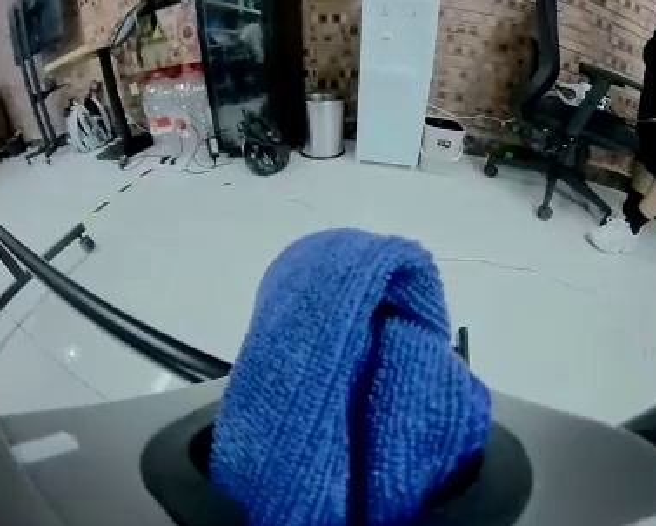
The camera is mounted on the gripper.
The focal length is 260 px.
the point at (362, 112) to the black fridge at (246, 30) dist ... 613 mm
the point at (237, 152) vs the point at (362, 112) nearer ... The point at (362, 112)
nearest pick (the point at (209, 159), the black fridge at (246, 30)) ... The black fridge at (246, 30)
